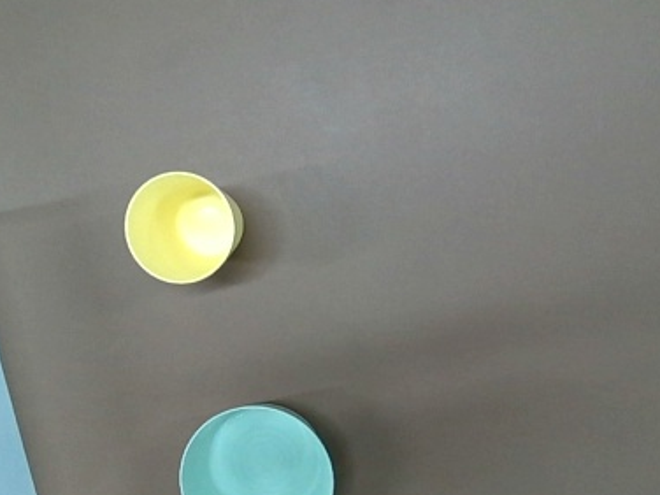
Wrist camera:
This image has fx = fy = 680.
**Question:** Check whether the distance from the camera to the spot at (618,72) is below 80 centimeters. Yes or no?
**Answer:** yes

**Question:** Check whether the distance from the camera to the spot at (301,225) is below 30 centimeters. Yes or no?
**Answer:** no

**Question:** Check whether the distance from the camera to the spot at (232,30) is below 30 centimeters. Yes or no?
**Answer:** no

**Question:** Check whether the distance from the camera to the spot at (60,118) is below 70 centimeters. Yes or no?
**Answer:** yes

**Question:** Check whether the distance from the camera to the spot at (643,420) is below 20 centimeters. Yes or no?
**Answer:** no

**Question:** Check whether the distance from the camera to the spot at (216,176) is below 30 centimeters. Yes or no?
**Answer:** no

